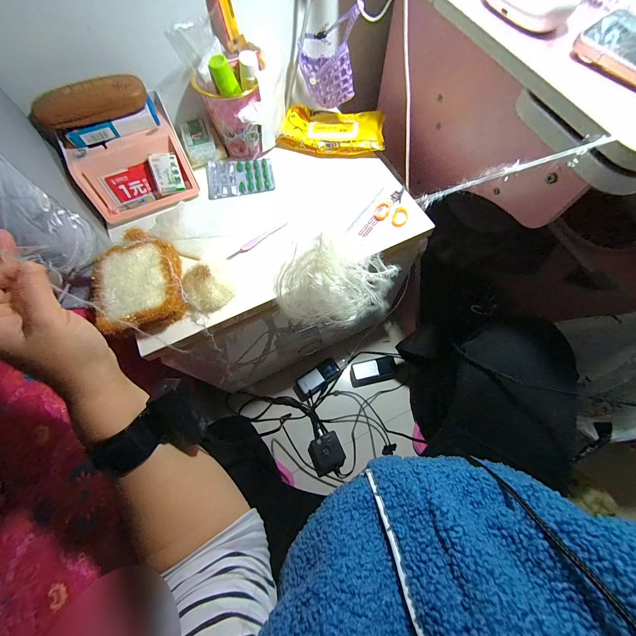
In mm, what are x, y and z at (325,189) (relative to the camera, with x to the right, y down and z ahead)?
(13, -235, 514)

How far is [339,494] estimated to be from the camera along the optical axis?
0.280m

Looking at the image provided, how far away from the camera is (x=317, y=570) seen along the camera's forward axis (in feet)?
0.701

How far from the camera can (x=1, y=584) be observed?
0.300 metres

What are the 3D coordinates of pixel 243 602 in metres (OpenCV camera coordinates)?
(-0.063, 0.240, 0.237)

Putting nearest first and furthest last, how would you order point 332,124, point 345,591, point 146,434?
point 345,591
point 146,434
point 332,124

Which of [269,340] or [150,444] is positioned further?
[269,340]

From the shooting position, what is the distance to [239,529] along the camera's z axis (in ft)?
1.002

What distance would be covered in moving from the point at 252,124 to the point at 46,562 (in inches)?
25.40

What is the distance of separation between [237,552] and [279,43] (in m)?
0.734

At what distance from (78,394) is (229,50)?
0.525m

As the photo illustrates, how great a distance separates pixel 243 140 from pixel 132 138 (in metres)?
0.177

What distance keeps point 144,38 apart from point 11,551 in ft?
2.306

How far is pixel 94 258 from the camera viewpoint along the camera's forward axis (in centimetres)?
41.5

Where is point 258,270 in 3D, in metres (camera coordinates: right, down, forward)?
(-0.098, -0.079, 0.465)

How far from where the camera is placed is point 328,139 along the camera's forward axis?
0.528m

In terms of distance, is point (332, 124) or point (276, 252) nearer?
point (276, 252)

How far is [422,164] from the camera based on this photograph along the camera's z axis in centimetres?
54.5

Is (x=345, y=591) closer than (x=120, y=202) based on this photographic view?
Yes

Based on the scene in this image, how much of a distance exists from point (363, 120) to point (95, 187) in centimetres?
48.9

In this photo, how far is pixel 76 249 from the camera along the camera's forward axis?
38.7cm

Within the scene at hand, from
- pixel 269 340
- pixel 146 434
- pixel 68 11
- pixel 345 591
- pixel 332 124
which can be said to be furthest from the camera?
pixel 269 340

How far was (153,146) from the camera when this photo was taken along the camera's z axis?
18.28 inches
